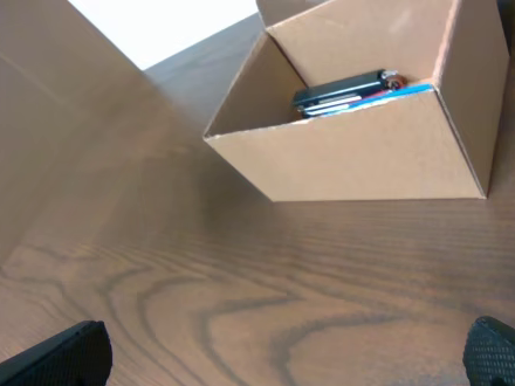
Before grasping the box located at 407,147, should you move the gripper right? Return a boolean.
True
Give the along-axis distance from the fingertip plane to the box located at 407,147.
147 mm.
